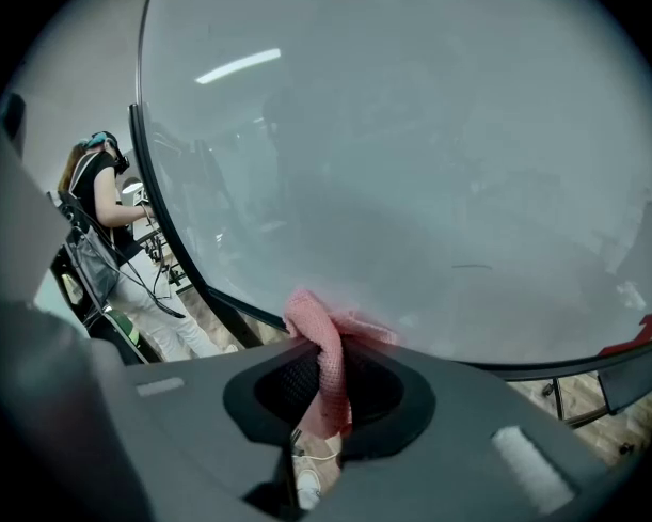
pixel x=355, y=218 z distance from camera (inches): 3
camera-to-pixel x=229, y=277 distance (inches): 6
farther from camera (pixel x=396, y=234 vs the cloth at x=326, y=360): cloth at x=326, y=360
depth order pixel x=186, y=268 vs pixel x=308, y=139 - farther: pixel x=186, y=268
pixel x=192, y=202 camera range (inches): 5
